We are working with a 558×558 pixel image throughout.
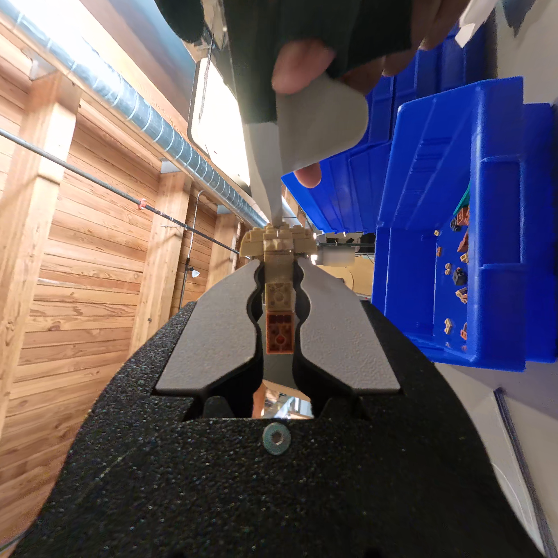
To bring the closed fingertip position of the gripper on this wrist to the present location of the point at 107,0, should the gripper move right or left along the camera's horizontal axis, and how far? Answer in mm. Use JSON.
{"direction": "left", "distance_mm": 1146}

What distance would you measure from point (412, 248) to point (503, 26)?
278 mm

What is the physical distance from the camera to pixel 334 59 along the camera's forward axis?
0.094 meters

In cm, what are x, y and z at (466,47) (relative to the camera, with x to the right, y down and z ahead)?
(22.4, -27.7, 28.0)

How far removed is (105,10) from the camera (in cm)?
162.6

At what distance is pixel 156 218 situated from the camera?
2.886 m

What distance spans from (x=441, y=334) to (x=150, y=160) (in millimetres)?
3416

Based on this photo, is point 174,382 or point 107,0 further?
point 107,0

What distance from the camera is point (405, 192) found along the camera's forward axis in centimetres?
32.0

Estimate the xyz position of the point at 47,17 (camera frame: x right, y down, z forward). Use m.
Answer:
(-1.225, -1.387, 1.241)

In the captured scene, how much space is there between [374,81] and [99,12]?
267.3 cm

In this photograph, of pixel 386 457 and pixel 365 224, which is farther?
pixel 365 224

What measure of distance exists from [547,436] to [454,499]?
19.3cm

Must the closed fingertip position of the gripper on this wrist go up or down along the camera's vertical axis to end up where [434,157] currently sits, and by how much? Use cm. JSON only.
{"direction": "up", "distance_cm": 11.9}

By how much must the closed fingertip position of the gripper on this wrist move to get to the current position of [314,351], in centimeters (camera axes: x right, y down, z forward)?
(1.2, 3.2, -7.0)

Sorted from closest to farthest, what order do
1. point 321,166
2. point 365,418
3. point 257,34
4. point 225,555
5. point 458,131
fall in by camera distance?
point 225,555 → point 365,418 → point 257,34 → point 458,131 → point 321,166

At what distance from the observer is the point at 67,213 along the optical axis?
2.070m

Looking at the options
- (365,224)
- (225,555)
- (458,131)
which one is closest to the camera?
(225,555)

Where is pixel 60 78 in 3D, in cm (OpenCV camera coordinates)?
(-158.2, -145.2, 169.2)

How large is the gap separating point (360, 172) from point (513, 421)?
1.056 feet

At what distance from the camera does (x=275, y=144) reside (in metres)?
0.105

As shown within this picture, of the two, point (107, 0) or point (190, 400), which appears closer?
point (190, 400)

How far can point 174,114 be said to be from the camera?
2382 mm

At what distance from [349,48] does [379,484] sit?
138 millimetres

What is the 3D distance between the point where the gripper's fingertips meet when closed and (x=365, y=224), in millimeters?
433

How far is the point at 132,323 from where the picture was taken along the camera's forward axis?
276.7cm

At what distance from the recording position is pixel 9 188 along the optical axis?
1675mm
